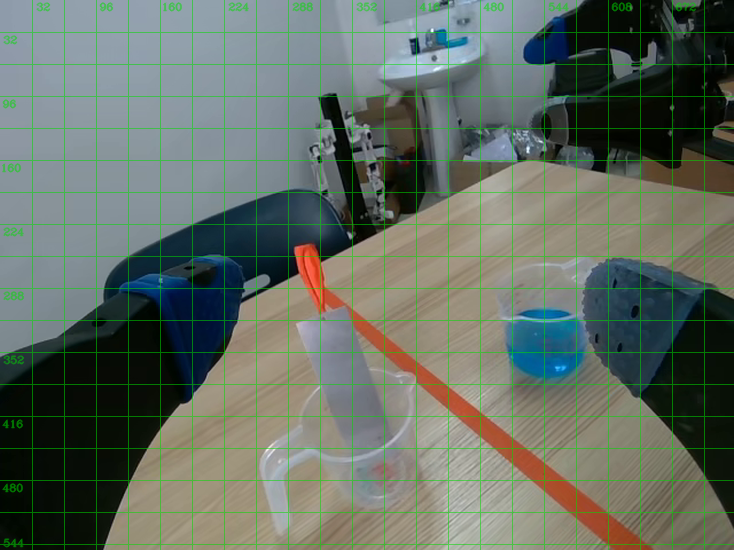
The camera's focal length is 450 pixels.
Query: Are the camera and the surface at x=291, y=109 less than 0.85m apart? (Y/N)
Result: N
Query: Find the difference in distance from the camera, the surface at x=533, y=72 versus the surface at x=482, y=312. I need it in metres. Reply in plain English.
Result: How much farther the surface at x=533, y=72 is than the surface at x=482, y=312 from the camera: 1.73m.
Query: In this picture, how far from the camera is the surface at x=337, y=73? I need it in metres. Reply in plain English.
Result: In camera coordinates, the surface at x=337, y=73 has a depth of 2.15m.
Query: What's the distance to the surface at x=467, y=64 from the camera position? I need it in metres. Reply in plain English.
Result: The camera's distance to the surface at x=467, y=64 comes out to 2.15m.
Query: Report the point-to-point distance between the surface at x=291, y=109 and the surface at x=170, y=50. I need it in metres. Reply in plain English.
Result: The surface at x=291, y=109 and the surface at x=170, y=50 are 0.60m apart.
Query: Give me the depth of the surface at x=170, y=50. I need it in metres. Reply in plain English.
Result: The surface at x=170, y=50 appears at a camera distance of 1.27m.
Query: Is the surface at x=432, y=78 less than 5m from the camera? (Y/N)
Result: Y
